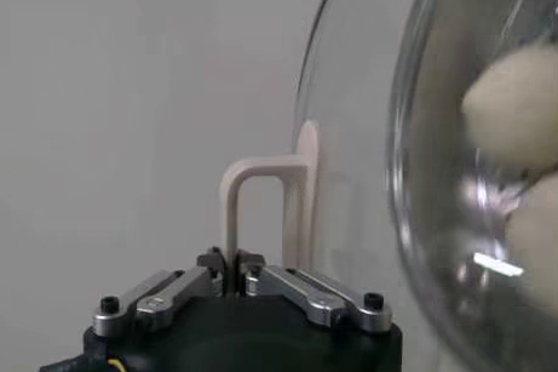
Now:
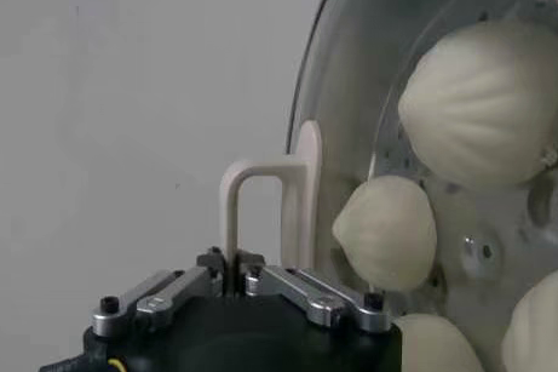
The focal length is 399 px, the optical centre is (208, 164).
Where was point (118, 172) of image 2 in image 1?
[197, 80]
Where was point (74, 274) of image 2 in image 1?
[141, 181]
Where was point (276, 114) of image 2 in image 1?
[366, 34]
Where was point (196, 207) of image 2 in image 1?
[272, 124]
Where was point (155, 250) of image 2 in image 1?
[225, 165]
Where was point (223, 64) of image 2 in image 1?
out of view
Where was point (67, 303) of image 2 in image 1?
[131, 211]
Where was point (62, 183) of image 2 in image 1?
[140, 86]
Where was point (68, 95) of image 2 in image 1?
out of view
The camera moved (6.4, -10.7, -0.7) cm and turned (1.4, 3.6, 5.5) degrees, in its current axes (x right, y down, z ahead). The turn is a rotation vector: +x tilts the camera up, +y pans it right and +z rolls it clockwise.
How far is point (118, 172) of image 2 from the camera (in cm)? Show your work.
Match in image 1: (197, 80)
Lens distortion: small
With the camera's turn undone = (197, 80) rotated by (-1.4, -3.6, -5.5) degrees = (164, 92)
Parallax in y = 92 - 172 = -80 px
Pixels from centre = 92 - 164 = -72 px
Depth = (focal length * move down - pixels from centre * move ahead) / parallax = (399 * (-10.7) - (-72) * (-0.7)) / (-80) = (-4269.3 - 50.4) / (-80) = -4319.7 / (-80) = 54.0 cm
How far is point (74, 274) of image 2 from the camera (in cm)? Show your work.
Match in image 1: (141, 181)
Lens distortion: small
With the camera's turn undone = (141, 181) rotated by (-1.4, -3.6, -5.5) degrees = (117, 199)
Parallax in y = 199 - 274 = -75 px
Pixels from centre = 199 - 164 = 35 px
Depth = (focal length * move down - pixels from centre * move ahead) / parallax = (399 * (-10.7) - 35 * (-0.7)) / (-75) = (-4269.3 - (-24.5)) / (-75) = -4244.8 / (-75) = 56.6 cm
